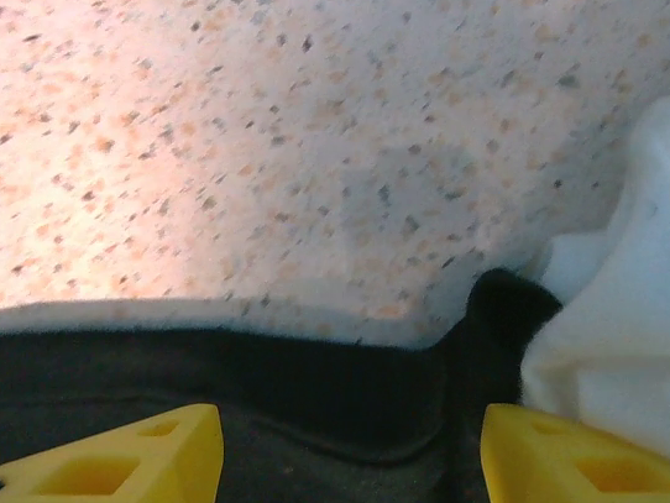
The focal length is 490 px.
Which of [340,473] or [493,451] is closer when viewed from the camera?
[493,451]

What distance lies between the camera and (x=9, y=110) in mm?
118

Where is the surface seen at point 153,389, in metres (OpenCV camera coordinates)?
(-0.045, 0.034, 0.120)

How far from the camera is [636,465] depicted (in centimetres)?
6.8

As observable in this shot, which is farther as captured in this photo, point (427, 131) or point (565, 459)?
point (427, 131)

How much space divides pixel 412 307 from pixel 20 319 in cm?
9.9

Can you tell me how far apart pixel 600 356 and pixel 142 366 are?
0.101 metres

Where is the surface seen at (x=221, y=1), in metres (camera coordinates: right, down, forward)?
(-0.025, -0.056, 0.108)

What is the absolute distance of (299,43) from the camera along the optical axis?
107 millimetres

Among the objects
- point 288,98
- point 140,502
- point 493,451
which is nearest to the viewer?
point 140,502

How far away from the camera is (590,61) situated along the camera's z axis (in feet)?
0.323

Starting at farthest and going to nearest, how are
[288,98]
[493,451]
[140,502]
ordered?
[288,98]
[493,451]
[140,502]

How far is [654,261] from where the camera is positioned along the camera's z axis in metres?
0.072

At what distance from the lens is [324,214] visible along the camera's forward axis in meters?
0.110

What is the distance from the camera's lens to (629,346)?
0.074 m

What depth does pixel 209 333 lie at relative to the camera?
0.117m

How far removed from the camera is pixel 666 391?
2.75 inches

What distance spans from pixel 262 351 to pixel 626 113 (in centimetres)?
9.5

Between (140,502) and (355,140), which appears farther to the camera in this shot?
(355,140)

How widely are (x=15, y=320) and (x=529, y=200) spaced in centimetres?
12.9

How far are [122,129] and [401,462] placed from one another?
102 millimetres

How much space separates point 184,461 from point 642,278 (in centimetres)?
7.6

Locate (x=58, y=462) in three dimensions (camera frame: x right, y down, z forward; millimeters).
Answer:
(-40, 30, 70)
